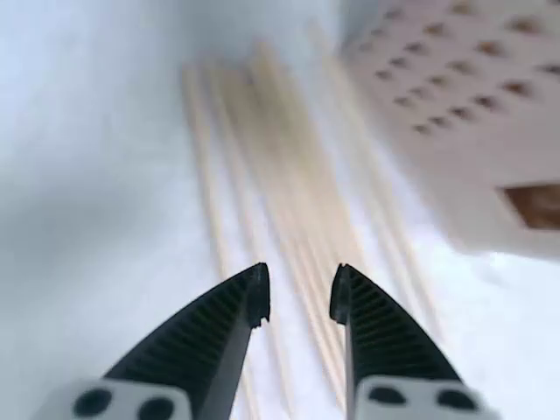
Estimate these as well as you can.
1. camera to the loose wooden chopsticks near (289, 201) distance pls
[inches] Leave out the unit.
8.5
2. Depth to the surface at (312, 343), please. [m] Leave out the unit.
0.216
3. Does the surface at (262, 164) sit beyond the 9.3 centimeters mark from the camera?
yep
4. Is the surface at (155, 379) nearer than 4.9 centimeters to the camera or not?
nope
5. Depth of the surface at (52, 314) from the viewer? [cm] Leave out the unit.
19.2
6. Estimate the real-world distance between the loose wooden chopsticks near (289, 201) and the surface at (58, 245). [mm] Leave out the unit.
117
